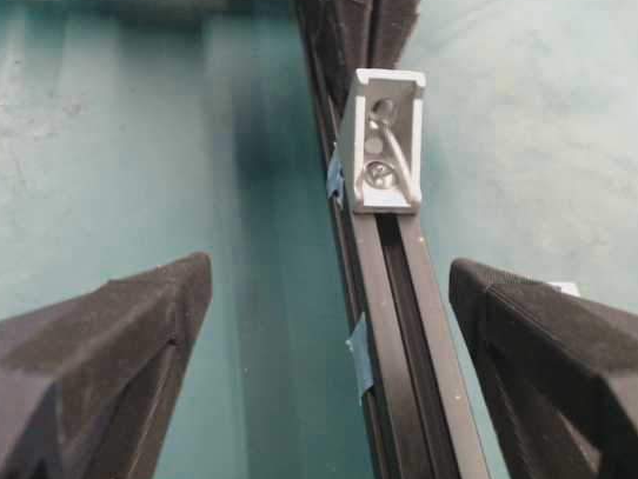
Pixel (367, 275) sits 18.9 cm from the camera.
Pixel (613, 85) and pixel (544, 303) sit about 24.3 cm from each other.
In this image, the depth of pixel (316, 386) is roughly 20.7 cm.
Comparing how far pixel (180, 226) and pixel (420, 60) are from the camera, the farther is pixel (420, 60).
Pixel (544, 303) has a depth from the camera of 12.2 cm.
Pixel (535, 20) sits 35.8 cm from the camera.
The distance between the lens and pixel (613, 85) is 33.2 cm.
